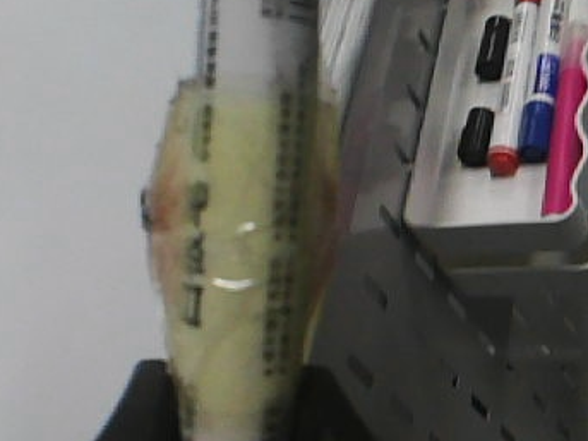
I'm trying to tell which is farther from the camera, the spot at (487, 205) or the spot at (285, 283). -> The spot at (487, 205).
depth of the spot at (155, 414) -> 9.8 cm.
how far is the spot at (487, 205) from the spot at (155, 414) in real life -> 37.8 cm.
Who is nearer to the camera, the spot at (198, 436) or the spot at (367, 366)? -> The spot at (198, 436).
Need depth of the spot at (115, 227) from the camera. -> 26.1 cm.
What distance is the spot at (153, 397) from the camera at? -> 10.2 cm.
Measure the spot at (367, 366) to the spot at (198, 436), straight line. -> 30.3 cm.
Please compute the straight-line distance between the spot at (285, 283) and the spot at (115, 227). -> 16.7 cm.
